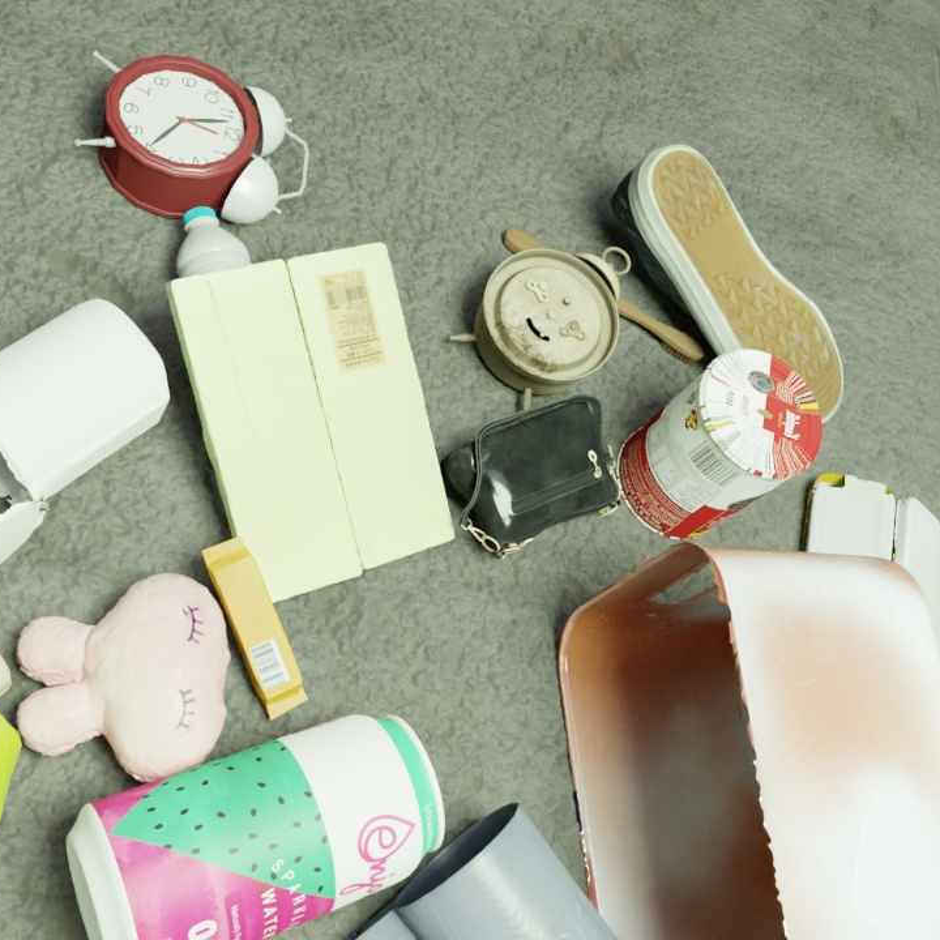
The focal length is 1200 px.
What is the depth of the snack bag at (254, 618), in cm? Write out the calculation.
Edge pixels: (221, 541), (290, 709)
True span: about 9.8 cm
Apparent span = sqrt((290 - 221)^2 + (709 - 541)^2) = 182 px
Distance from the camera = focal length * true span / apparent span = 1200 * 9.8 / 182 = 64.6 cm
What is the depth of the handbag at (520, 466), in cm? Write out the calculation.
Edge pixels: (449, 495), (603, 436)
True span: about 10.3 cm
Apparent span = sqrt((603 - 449)^2 + (495 - 436)^2) = 165 px
Distance from the camera = focal length * true span / apparent span = 1200 * 10.3 / 165 = 74.9 cm
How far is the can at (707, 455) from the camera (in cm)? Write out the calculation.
Edge pixels: (640, 521), (801, 375)
True span: about 14.1 cm
Apparent span = sqrt((801 - 640)^2 + (521 - 375)^2) = 217 px
Distance from the camera = focal length * true span / apparent span = 1200 * 14.1 / 217 = 78.0 cm
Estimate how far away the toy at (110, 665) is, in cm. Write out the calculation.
Edge pixels: (16, 661), (230, 661)
True span: about 10.9 cm
Apparent span = 230 - 16 = 214 px
Distance from the camera = focal length * true span / apparent span = 1200 * 10.9 / 214 = 61.1 cm
